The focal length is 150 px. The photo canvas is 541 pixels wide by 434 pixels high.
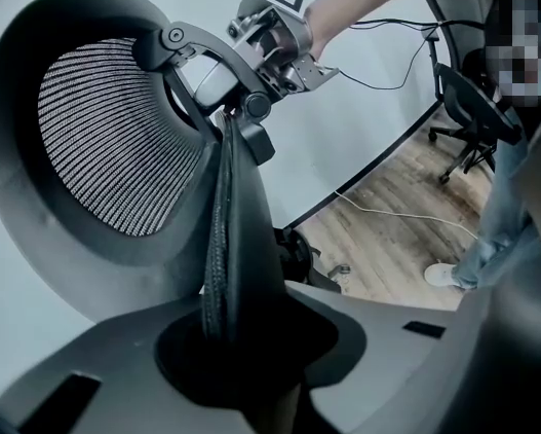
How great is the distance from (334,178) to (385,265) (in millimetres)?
588

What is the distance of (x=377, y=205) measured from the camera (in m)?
0.878

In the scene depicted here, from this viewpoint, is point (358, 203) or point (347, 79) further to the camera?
point (358, 203)

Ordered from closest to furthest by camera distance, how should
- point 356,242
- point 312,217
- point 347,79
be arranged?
point 347,79
point 356,242
point 312,217

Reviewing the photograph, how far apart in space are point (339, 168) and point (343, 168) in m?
0.034

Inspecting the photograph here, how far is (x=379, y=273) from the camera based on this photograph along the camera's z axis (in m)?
0.727

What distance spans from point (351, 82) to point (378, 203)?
69.8 cm

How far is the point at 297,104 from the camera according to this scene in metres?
0.606

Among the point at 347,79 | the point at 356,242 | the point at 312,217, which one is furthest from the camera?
the point at 312,217

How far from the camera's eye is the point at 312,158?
2.690 feet

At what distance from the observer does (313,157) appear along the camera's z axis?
816 mm

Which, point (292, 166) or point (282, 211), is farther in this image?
point (282, 211)

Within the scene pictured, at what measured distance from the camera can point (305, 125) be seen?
2.266 feet

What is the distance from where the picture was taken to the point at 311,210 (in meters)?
1.066

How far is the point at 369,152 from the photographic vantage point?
887mm

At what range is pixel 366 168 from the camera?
960 millimetres

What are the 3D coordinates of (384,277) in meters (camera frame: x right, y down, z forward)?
(0.599, 0.317, 0.704)

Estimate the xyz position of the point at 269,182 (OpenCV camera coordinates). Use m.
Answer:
(-0.004, -0.191, 0.845)

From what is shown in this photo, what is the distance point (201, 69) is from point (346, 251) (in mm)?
1125

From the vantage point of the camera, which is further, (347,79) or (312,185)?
(312,185)

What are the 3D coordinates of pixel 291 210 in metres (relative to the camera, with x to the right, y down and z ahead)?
(0.136, -0.044, 1.020)

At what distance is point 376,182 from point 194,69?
3.826ft

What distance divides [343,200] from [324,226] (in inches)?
8.95
